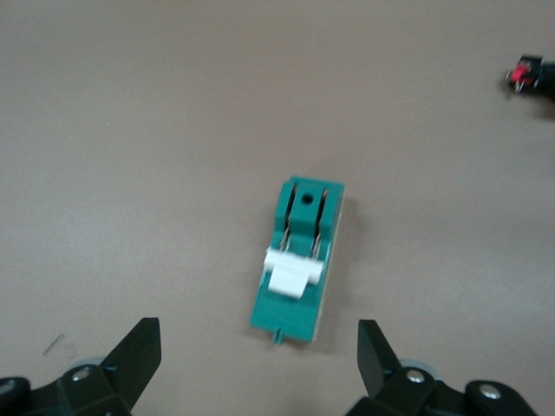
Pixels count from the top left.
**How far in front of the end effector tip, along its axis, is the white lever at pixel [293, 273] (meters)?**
0.053 m

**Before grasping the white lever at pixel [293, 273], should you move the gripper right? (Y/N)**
Y

